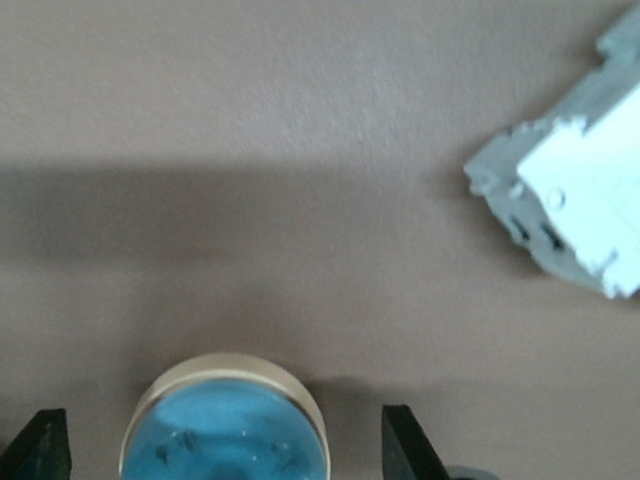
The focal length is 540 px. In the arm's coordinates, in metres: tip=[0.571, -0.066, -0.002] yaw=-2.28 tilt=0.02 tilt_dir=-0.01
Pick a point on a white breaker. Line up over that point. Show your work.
White breaker: pixel (592, 185)
Spot straight below the gripper: (224, 417)
Error right in the picture ~ 0.090 m
Error up in the picture ~ 0.070 m
Picture right, in the arm's axes = (cos(yaw), sin(yaw)) = (cos(-2.28), sin(-2.28)) = (-0.651, -0.759)
Picture up, in the arm's axes = (-sin(yaw), cos(yaw)) = (0.759, -0.651)
Move = error right * picture right + error up * picture up = 0.090 * (-0.651, -0.759) + 0.070 * (0.759, -0.651) = (-0.005, -0.114) m
New position = tip + move = (0.571, -0.066) + (-0.005, -0.114) = (0.566, -0.180) m
Distance to move = sqrt((-0.005)**2 + (-0.114)**2) = 0.114 m
Lined up to begin with (within 0.02 m)? 0.114 >= 0.02, so no
